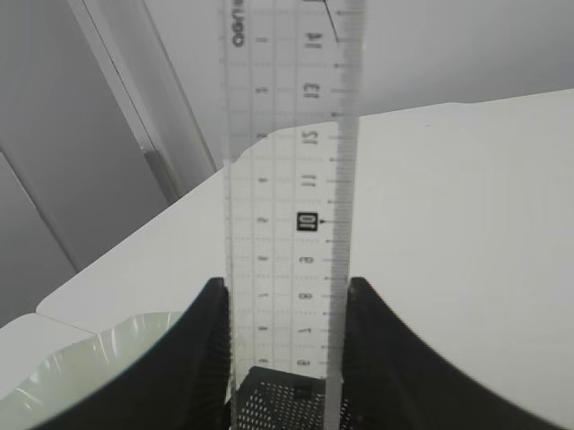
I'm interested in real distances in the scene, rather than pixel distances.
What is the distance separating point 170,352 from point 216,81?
1.06 m

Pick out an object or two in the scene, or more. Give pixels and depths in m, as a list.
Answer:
- ruler (288, 178): 0.098 m

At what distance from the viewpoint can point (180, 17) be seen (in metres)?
1.03

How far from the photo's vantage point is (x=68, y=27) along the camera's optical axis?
1.14 metres

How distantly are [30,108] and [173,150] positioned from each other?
0.44m

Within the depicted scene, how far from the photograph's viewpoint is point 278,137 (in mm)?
97

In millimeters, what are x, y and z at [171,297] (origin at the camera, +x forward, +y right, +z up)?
(497, -132, -113)

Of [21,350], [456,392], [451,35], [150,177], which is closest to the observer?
[456,392]

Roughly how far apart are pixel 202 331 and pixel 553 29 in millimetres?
787

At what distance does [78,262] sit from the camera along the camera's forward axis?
1103 millimetres

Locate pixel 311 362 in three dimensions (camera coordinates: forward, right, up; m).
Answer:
(0.111, 0.006, -0.041)

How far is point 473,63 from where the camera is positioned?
2.514ft

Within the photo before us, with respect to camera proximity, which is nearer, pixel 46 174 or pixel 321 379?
pixel 321 379

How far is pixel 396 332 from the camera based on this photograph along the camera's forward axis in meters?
0.09

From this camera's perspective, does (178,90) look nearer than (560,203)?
No

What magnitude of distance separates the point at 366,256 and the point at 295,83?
36.1cm

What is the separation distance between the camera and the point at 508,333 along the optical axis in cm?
29.7

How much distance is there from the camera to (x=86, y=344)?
364 mm
